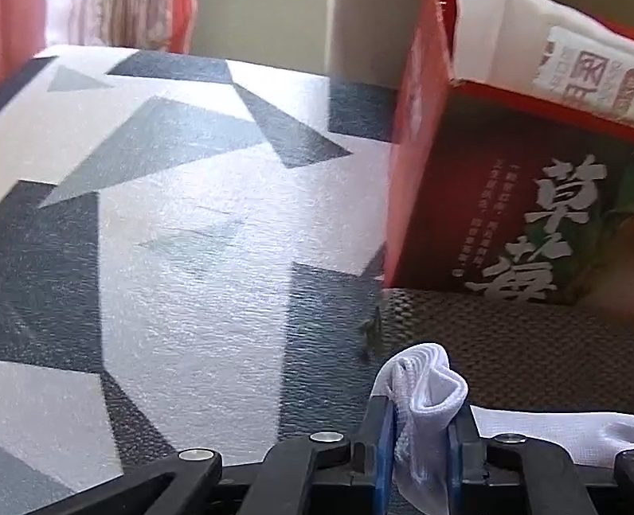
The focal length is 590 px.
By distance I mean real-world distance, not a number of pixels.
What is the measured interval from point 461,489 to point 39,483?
0.585 ft

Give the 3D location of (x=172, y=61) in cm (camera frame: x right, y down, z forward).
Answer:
(-13.5, -17.5, 51.0)

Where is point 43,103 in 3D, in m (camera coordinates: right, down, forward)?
(-0.219, -0.120, 0.423)

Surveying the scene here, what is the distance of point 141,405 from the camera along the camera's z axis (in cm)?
23.9

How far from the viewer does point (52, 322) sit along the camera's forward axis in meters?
0.265

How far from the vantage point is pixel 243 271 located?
31.1cm

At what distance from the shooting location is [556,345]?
0.251 m

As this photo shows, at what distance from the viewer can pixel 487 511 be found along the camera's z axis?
0.094 meters

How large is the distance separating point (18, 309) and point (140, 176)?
5.05 inches

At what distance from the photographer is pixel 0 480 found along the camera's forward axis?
199mm

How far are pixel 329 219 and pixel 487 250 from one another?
0.399 feet

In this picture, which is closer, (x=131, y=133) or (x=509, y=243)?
(x=509, y=243)

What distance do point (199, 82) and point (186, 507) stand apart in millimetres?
447

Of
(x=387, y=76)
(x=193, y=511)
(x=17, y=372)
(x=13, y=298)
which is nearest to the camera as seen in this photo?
(x=193, y=511)

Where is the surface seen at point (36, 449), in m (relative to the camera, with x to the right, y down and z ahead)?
(-0.116, 0.075, 0.213)

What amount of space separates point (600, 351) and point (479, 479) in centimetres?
18.7

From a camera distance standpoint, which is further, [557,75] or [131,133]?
[131,133]

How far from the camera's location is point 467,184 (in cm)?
24.0

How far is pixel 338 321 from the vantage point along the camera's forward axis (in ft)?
0.961

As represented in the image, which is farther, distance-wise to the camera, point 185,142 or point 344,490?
point 185,142

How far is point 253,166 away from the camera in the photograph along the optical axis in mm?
391

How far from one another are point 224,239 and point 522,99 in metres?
0.180

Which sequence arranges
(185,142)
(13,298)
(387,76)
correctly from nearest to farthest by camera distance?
(13,298) → (185,142) → (387,76)
